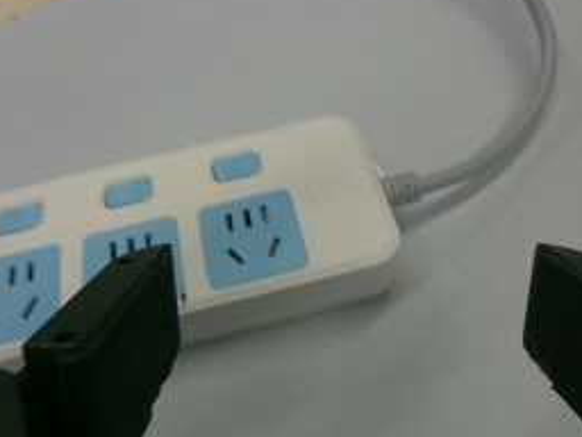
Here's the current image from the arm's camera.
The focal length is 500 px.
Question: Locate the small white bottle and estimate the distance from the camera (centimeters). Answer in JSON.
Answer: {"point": null, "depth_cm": null}

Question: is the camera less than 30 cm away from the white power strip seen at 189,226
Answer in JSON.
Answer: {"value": true}

